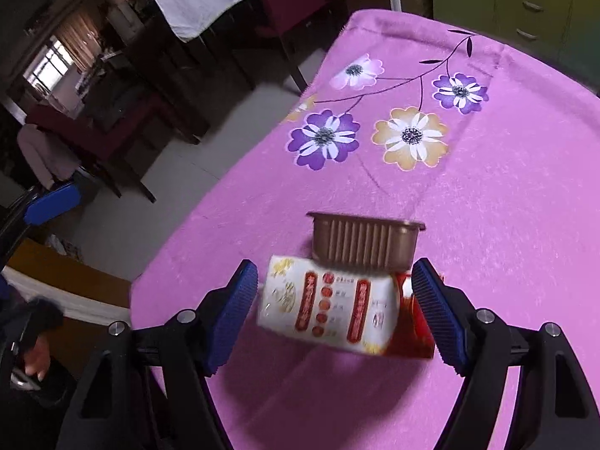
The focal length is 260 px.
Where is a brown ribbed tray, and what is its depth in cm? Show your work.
Position in the image: (362, 244)
Opposite edges: (312, 239), (415, 250)
Size in pixels = √((415 − 312)² + (250 − 239)²) = 104 px
Actual size ≈ 5.9 cm
Distance from the camera = focal length × actual size ÷ size in pixels = 260 × 5.9 ÷ 104 = 14.8 cm
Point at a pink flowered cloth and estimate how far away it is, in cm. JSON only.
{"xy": [522, 195], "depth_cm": 17.7}
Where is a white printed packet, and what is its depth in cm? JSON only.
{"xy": [328, 307], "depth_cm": 15.0}
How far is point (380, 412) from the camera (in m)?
0.136
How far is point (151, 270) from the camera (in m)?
0.235
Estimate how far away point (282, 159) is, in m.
0.252
